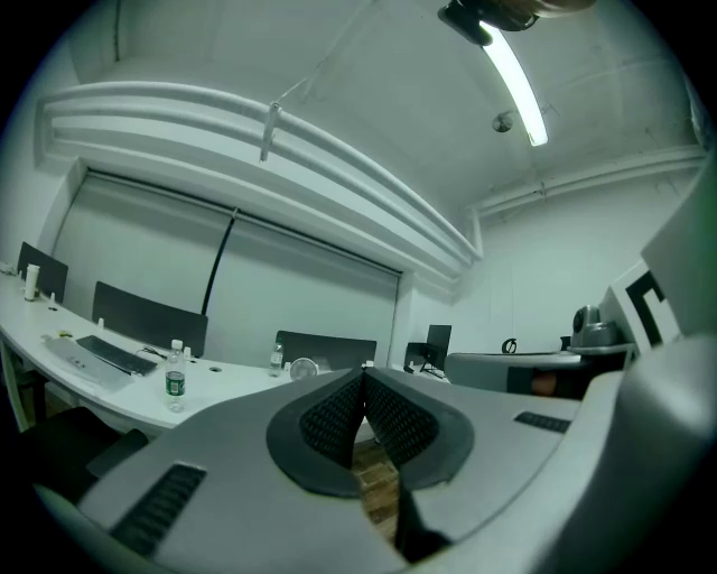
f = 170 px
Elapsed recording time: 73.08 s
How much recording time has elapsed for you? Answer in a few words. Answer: 73.08 seconds
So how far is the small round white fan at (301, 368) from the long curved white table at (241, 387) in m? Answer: 0.28 m.
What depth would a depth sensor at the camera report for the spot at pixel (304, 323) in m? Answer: 1.30 m.
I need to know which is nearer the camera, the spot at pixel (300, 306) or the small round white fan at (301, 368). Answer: The small round white fan at (301, 368).
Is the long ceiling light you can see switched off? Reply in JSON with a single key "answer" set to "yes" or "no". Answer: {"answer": "no"}
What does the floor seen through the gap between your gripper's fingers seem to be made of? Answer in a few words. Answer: Wood or wood-look planks
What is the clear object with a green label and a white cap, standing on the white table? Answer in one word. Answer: Bottle
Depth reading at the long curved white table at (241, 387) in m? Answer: 0.57 m.
